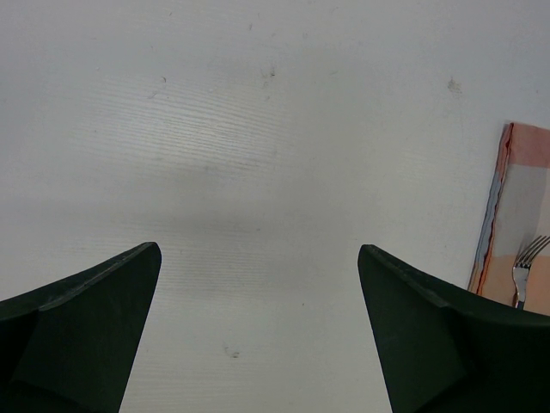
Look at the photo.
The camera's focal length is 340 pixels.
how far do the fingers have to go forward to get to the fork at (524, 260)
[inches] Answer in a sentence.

Projected onto the approach axis, the distance from the fingertips to the fork at (524, 260) comes to 4.9 inches.

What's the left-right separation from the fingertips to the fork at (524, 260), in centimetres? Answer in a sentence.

I need to move sideways to line up with the fork at (524, 260), and the move is 30.3 centimetres right.

